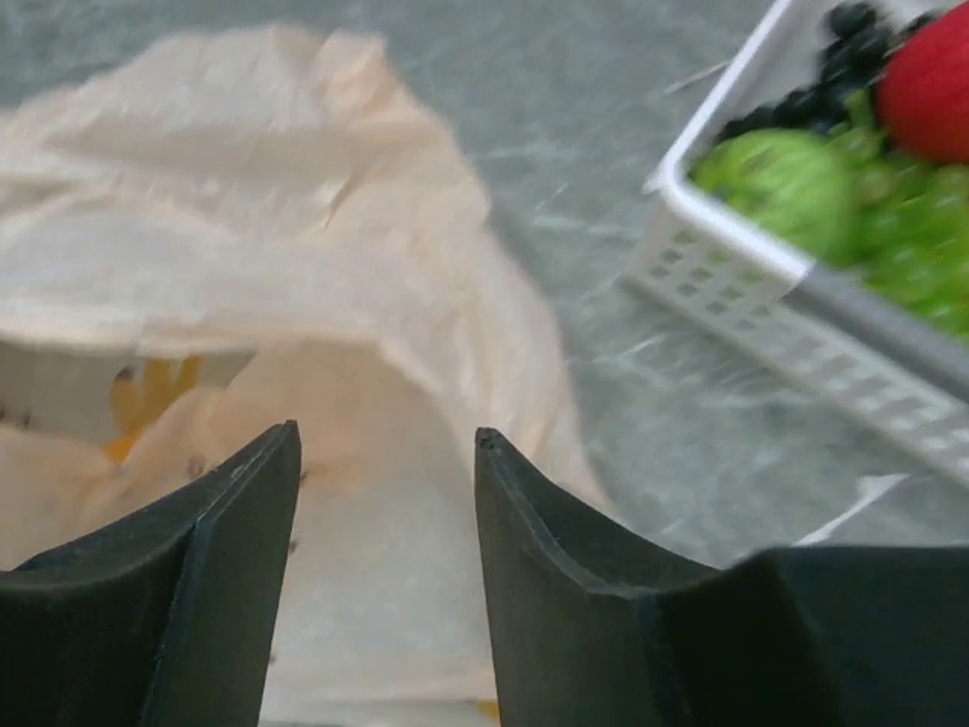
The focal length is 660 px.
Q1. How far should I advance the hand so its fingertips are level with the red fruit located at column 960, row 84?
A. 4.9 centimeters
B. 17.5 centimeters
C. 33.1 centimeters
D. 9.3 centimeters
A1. B. 17.5 centimeters

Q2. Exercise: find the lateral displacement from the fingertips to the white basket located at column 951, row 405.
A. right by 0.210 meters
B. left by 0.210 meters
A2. A. right by 0.210 meters

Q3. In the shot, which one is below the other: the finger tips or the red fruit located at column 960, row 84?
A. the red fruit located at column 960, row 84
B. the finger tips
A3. B. the finger tips

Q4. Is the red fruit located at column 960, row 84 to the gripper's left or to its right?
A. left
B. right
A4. B. right

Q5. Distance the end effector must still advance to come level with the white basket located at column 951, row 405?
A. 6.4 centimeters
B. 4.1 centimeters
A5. A. 6.4 centimeters

